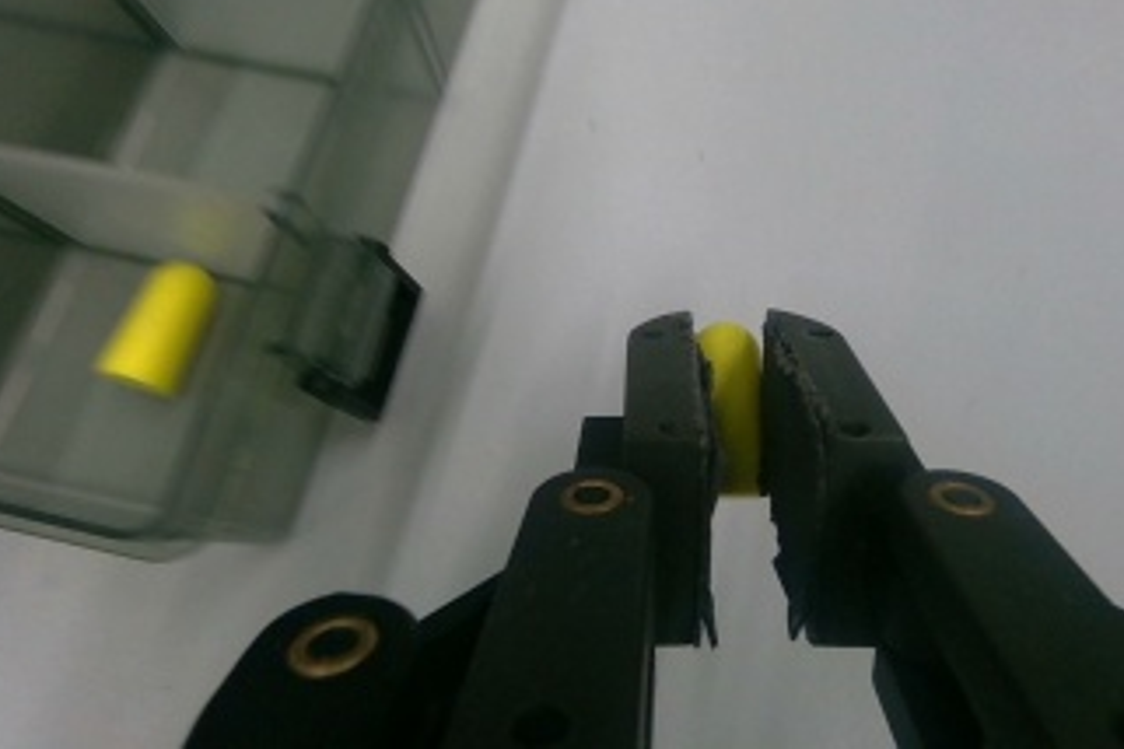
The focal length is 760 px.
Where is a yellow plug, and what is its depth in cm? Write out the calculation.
Location: (162, 330)
Opposite edges: (132, 387), (193, 265)
Size in pixels = √((193 − 132)² + (387 − 265)²) = 136 px
Actual size ≈ 2.5 cm
Depth = focal length × actual size ÷ size in pixels = 760 × 2.5 ÷ 136 = 14.0 cm
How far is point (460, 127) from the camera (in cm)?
16.6
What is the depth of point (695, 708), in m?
0.13
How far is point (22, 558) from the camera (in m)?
0.14
